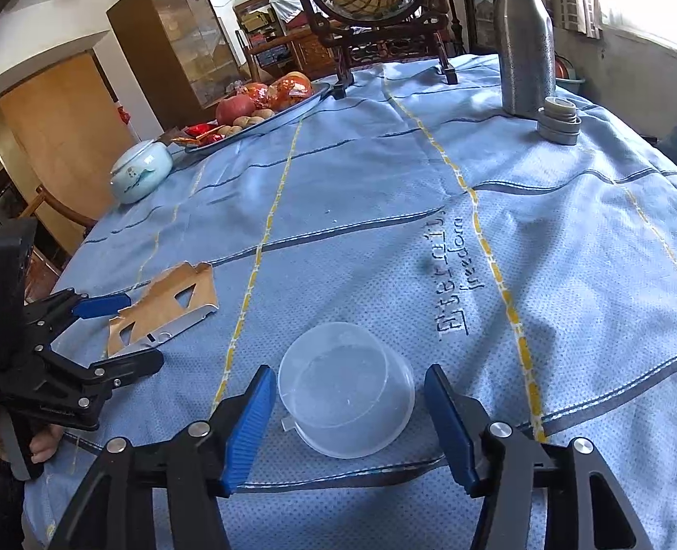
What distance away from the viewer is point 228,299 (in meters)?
0.198

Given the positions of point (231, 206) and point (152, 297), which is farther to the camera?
point (231, 206)

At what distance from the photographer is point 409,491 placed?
88 millimetres

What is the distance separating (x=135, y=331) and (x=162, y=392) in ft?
0.228

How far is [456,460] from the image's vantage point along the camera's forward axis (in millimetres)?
69

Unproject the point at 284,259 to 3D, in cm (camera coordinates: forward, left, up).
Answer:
(20.8, 3.7, 1.1)

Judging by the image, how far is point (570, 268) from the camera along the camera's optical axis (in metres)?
0.130

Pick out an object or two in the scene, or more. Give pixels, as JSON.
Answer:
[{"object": "clear plastic tub", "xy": [345, 392]}]

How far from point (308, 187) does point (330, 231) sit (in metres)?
0.080

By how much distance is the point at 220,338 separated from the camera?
17.6cm

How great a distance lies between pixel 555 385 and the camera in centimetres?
9.3

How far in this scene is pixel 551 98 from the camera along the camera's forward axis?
221 mm

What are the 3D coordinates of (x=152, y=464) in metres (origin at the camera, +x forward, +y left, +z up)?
(0.059, 0.052, -0.051)

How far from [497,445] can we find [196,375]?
164 millimetres

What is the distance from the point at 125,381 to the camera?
149mm

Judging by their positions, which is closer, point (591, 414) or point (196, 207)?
point (591, 414)

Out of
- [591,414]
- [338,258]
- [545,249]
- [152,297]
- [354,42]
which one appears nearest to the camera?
[591,414]

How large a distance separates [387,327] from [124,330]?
21.6 cm
